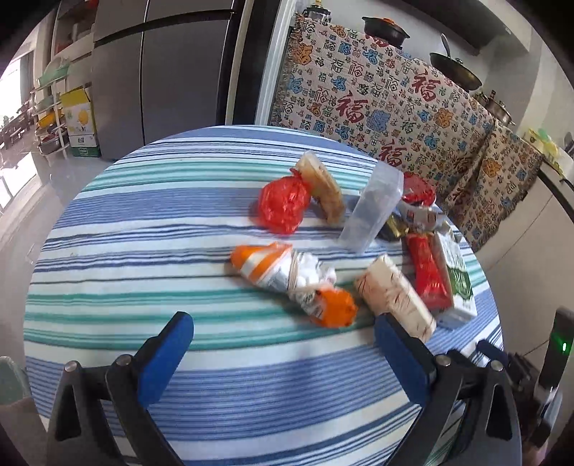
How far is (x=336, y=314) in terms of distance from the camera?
0.150 meters

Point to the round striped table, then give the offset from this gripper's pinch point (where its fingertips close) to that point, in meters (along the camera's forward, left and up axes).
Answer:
(151,272), offset (0.040, 0.119, 0.009)

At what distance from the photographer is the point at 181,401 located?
0.113m

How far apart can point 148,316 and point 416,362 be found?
0.181 m

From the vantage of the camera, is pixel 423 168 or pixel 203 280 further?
pixel 423 168

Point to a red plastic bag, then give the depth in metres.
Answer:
(282, 206), 0.214 metres

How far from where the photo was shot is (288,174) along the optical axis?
1.016 feet

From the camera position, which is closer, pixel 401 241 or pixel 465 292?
pixel 465 292

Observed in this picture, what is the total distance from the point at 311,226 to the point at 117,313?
0.715ft

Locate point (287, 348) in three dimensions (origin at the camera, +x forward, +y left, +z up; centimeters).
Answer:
(15.8, -0.3, -8.1)

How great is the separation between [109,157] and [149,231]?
55.47 inches

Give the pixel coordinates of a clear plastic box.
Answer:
[373,212]

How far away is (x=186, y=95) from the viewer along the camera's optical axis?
730 millimetres

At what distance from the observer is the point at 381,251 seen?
24.7 cm

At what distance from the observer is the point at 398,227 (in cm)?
25.3

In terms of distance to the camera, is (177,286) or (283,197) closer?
(177,286)

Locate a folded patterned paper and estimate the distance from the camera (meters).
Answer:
(395, 298), 0.156 meters

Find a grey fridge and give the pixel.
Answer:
[154,72]

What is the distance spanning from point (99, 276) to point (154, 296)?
67 mm

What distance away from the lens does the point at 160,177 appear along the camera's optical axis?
9.86 inches

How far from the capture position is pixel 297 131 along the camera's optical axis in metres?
0.437

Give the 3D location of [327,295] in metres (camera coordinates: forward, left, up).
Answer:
(0.155, -0.032, -0.037)

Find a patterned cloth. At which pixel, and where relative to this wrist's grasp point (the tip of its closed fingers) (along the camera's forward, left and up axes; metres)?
[387,108], offset (0.553, -0.421, 0.585)
